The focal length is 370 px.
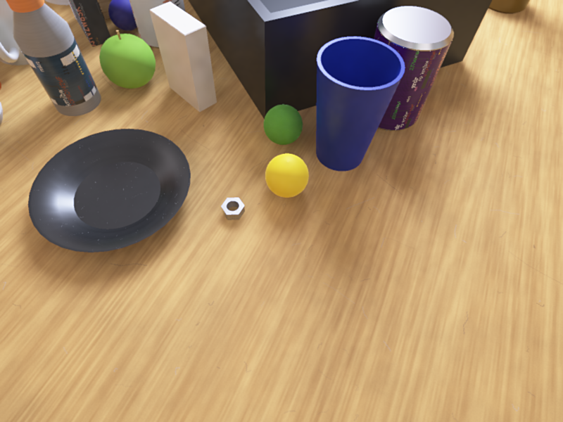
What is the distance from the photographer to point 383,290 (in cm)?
32.5

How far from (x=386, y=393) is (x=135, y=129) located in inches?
13.57

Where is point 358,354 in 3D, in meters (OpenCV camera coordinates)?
(0.061, 0.114, 0.294)

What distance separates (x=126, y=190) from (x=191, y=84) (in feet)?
0.46

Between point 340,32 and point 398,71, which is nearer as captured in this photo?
point 398,71

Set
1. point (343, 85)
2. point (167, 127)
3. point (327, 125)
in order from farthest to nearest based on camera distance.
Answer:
point (167, 127) > point (327, 125) > point (343, 85)

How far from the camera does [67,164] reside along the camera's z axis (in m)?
0.38

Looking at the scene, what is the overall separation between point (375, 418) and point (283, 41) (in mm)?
337

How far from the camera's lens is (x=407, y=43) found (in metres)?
0.35

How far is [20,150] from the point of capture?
403mm

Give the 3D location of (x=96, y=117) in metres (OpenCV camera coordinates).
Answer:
(-0.216, -0.109, 0.434)

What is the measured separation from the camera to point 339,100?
31.5cm

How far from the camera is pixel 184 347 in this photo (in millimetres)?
294

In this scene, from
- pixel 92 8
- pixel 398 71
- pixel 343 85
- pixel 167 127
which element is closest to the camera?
pixel 343 85

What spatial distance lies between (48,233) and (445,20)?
16.65 inches

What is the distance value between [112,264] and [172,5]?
10.73 inches

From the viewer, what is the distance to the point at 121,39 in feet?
1.39

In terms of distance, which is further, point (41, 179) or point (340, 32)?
point (340, 32)

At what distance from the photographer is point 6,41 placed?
45.6 centimetres

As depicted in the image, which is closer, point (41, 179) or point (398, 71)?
point (398, 71)

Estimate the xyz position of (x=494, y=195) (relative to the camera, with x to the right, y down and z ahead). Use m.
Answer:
(0.222, -0.016, 0.388)

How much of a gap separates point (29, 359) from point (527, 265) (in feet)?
1.41

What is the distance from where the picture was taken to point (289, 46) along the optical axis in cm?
37.2
